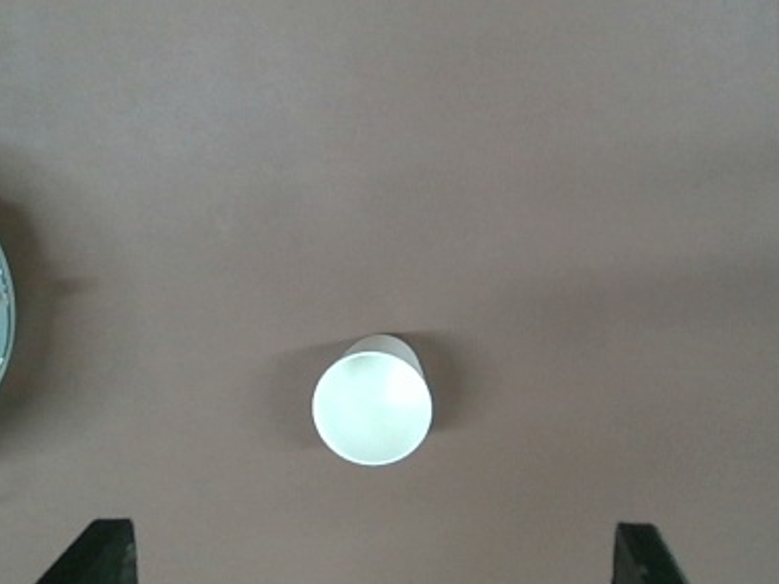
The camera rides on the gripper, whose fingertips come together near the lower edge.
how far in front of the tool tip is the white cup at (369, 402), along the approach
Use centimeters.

roughly 34.0 centimeters

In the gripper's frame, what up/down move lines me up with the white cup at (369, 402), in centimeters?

5.7 centimeters down

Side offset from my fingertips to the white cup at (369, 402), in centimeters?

2.5 centimeters to the left

